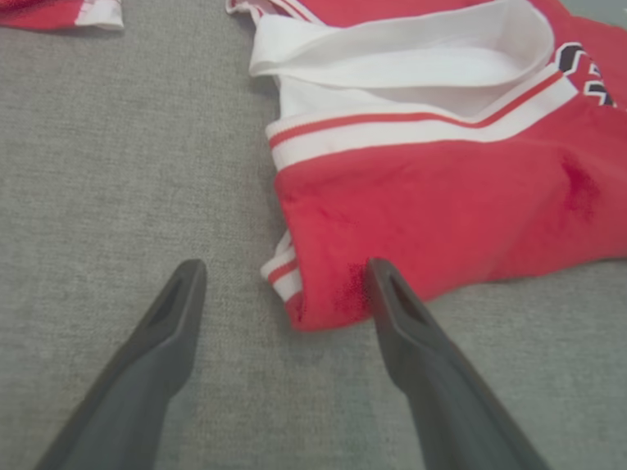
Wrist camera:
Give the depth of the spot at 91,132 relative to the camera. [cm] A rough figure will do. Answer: about 13 cm
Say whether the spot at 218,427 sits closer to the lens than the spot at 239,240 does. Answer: yep
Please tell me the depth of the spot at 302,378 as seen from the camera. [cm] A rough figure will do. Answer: about 12 cm
